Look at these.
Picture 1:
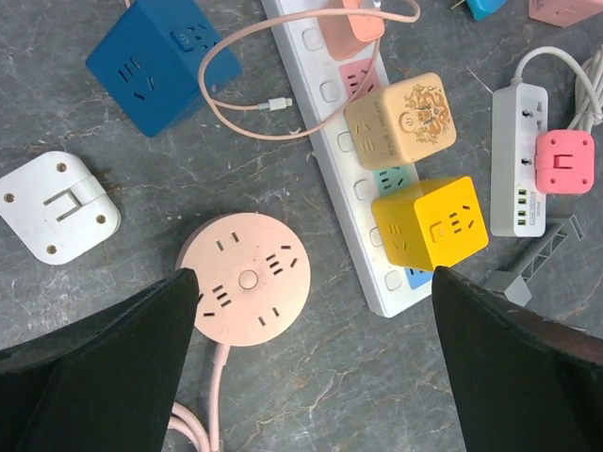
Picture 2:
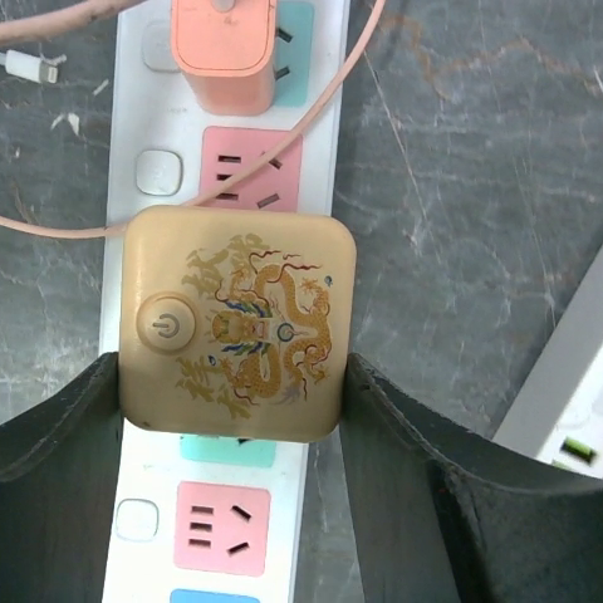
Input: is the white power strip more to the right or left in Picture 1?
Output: right
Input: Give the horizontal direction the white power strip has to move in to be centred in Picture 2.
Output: right
